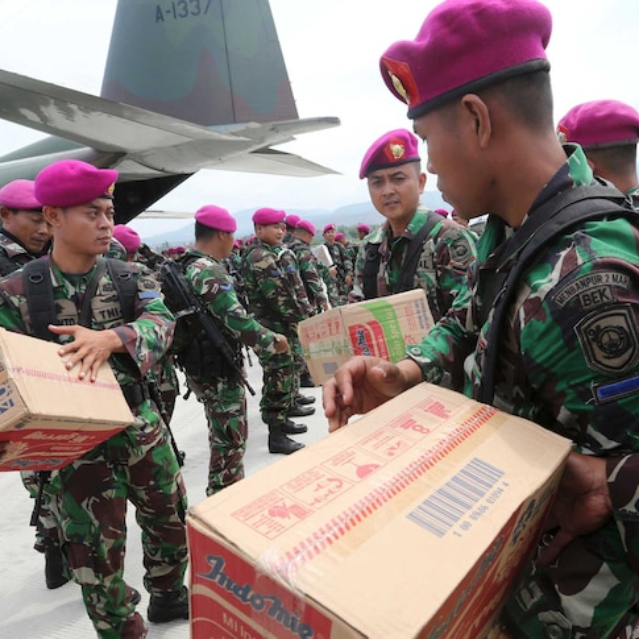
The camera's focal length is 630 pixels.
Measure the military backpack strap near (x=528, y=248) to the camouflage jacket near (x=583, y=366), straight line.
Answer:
7.5 inches
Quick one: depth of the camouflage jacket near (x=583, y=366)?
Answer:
34.7 inches
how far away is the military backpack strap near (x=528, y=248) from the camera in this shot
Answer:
36.6 inches
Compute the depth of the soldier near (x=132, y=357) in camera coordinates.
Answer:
66.0 inches
